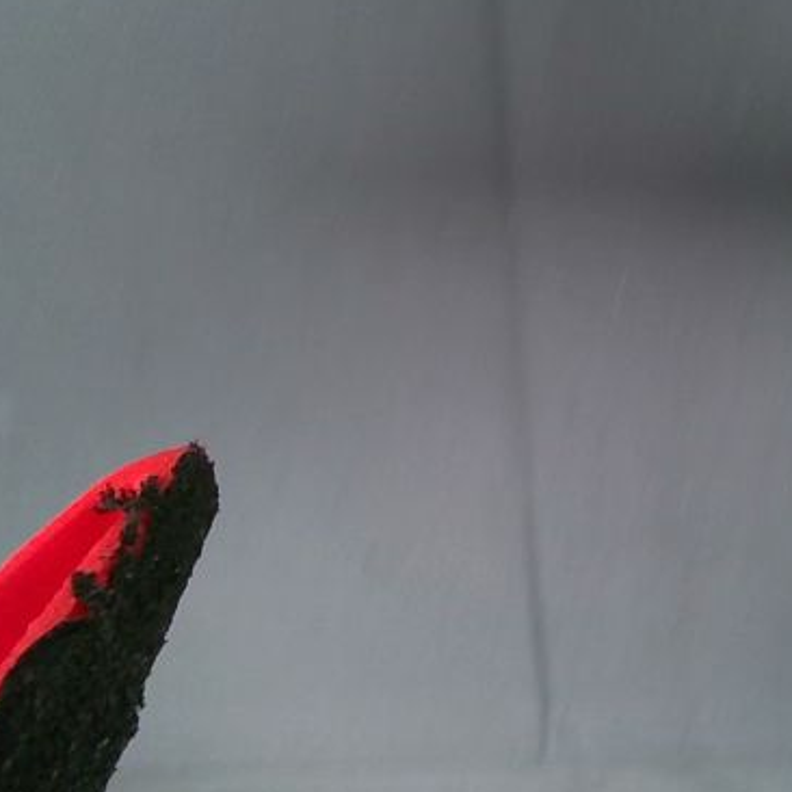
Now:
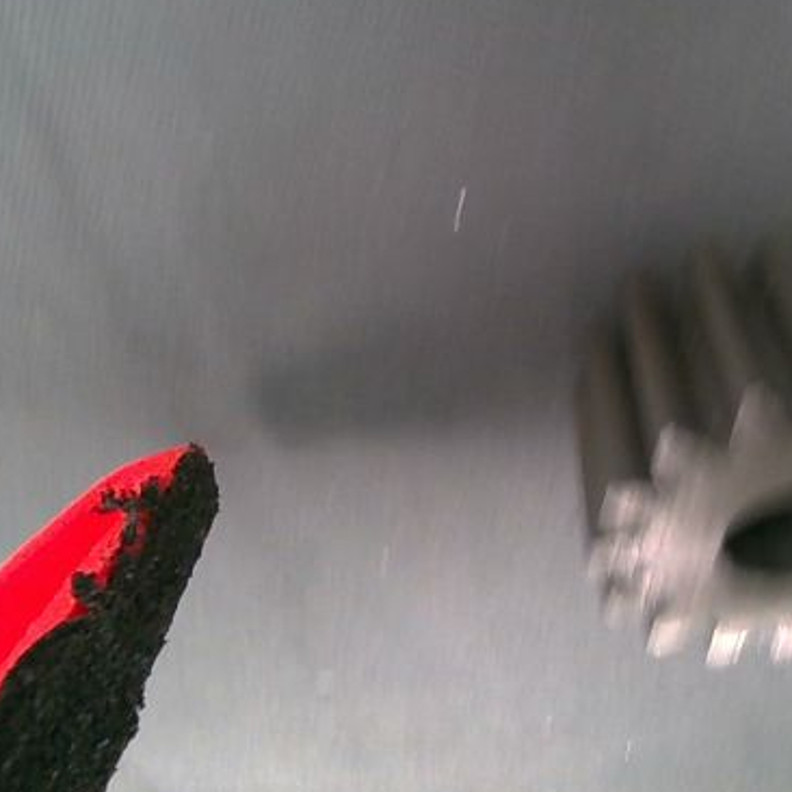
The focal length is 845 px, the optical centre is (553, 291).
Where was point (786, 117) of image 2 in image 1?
out of view
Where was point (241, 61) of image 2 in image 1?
out of view
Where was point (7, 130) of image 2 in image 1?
out of view
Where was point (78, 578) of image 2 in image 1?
on the gripper
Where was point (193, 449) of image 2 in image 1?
on the gripper
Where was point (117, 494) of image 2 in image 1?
on the gripper
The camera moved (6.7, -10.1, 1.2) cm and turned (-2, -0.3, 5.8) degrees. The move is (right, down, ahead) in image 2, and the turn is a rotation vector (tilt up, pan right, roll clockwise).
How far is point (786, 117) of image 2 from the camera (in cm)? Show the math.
Match in image 1: out of view, so can't triangulate
Estimated depth ≈ 8.4 cm
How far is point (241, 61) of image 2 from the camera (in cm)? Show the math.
Match in image 1: out of view, so can't triangulate
Estimated depth ≈ 7.7 cm
